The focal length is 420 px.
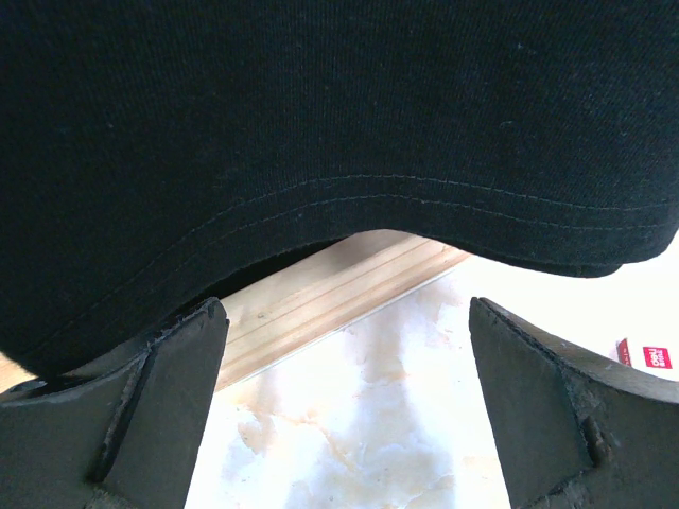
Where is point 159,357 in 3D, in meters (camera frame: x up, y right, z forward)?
(-0.024, -0.044, 0.098)

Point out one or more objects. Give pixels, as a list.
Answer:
- black garment [319,127]

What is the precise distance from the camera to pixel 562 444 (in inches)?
3.26

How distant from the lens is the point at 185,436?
11.2 cm

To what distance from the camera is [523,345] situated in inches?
3.97

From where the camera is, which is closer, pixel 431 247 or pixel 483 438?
pixel 483 438

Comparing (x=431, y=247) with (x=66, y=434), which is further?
(x=431, y=247)

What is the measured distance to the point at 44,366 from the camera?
0.08m

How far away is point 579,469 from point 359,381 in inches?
5.61

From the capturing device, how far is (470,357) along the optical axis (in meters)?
0.21

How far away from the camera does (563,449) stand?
83mm

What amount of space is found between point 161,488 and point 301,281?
0.329 ft

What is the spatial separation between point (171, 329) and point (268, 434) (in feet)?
0.38

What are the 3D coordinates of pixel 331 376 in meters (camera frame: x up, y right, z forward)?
(-0.063, -0.007, 0.216)

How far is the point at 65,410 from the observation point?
6.6 centimetres

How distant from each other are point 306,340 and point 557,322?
0.13 meters

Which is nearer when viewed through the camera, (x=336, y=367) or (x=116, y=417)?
(x=116, y=417)

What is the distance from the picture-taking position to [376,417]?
0.20m
